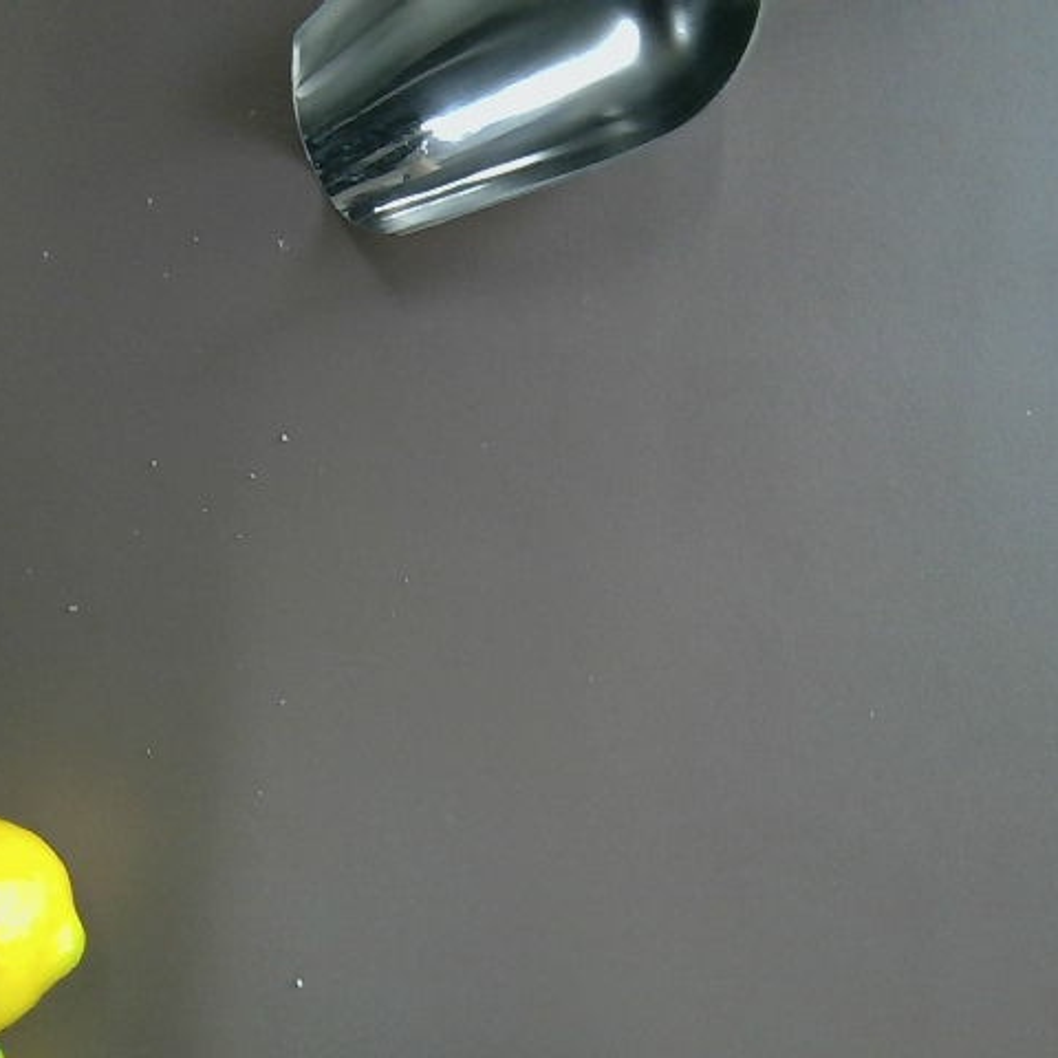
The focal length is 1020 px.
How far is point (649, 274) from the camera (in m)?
0.341
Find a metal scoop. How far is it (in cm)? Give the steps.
Pixel: (439, 109)
Edges: (296, 116), (693, 116)
Size in the image = 693 - 296 = 397 px
Real size ≈ 12.3 cm
Distance = focal length · real size / size in the image = 1020 · 12.3 / 397 = 31.6 cm
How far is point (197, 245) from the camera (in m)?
0.333
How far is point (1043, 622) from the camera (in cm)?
35.1
